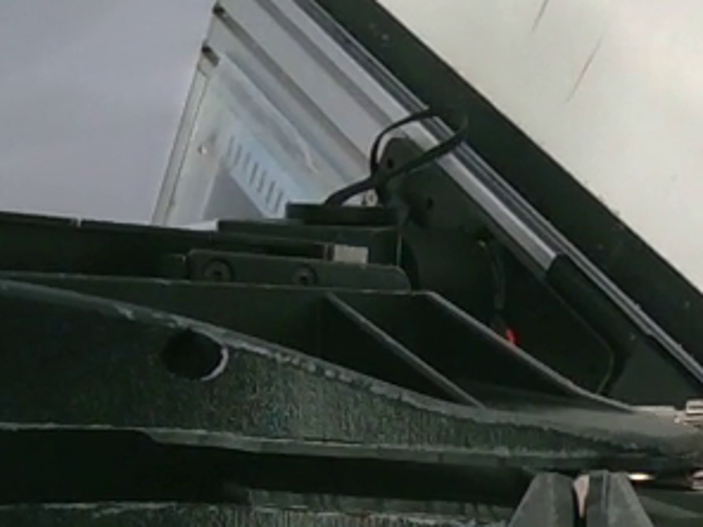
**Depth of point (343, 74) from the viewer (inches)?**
Roughly 24.9in.

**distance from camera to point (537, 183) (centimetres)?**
Roughly 50.8cm.

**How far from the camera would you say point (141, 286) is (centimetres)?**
Roughly 18.5cm.

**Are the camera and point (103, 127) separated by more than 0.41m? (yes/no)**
Yes.

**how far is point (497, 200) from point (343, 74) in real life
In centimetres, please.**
Roughly 14.9cm.

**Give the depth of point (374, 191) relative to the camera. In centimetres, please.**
Roughly 59.6cm.

